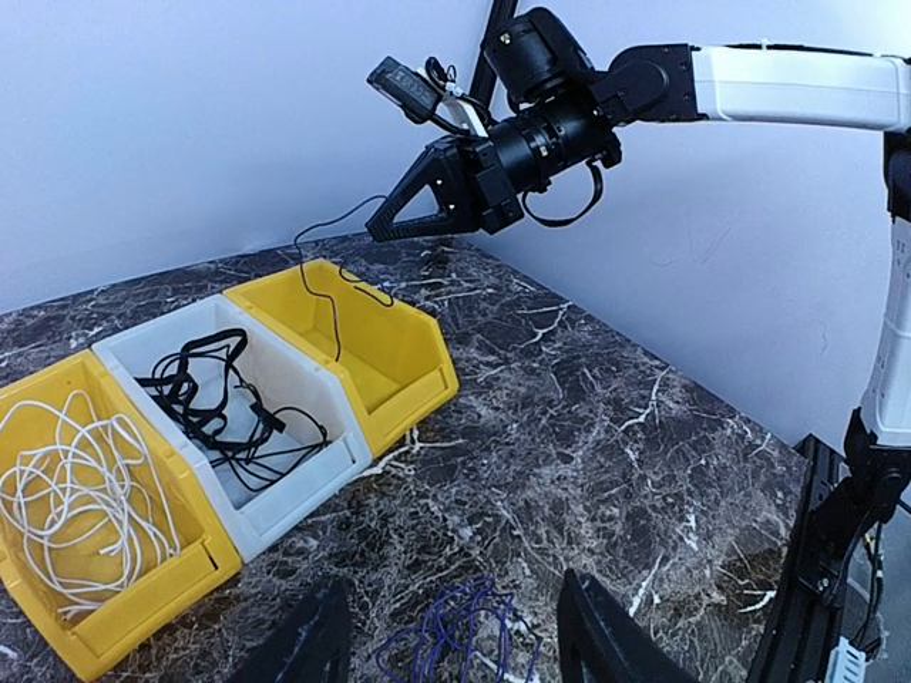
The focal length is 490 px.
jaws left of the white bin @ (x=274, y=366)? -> no
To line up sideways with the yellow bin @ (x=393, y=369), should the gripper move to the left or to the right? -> left
